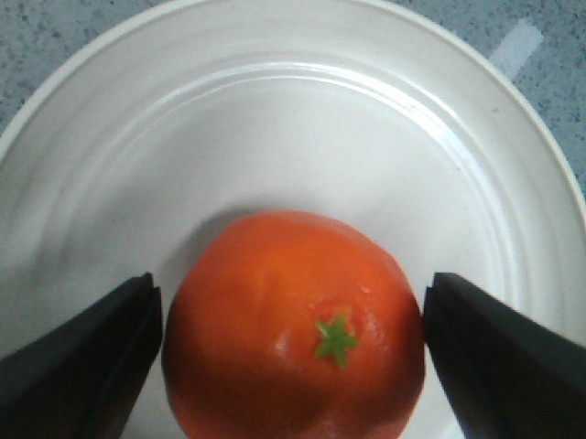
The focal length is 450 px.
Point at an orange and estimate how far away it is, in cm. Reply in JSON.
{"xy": [294, 338], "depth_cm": 9.6}
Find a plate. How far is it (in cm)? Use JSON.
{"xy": [206, 113], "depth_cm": 15.7}
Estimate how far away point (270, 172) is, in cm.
16.1
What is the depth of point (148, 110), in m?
0.15
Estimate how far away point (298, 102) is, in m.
0.17
